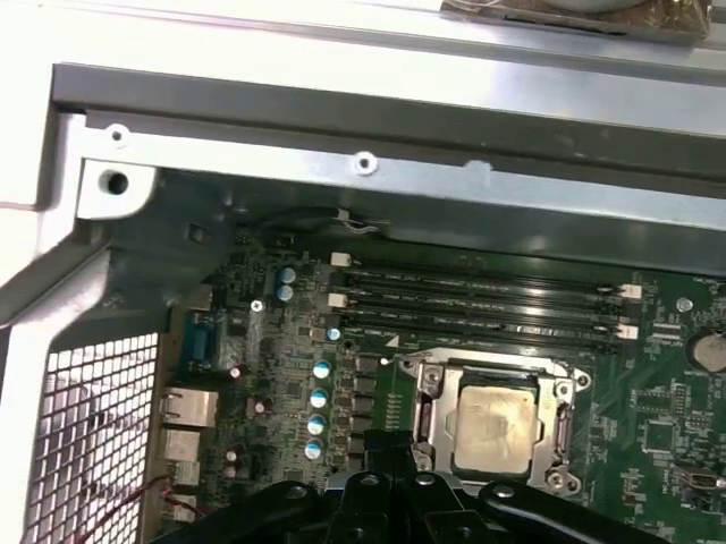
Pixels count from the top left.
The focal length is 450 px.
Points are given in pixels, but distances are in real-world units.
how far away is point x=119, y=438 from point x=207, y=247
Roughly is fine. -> around 8 cm
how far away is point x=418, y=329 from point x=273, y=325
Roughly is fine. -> around 8 cm
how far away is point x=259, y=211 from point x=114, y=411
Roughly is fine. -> around 9 cm
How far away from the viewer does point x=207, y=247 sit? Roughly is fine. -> around 17 cm
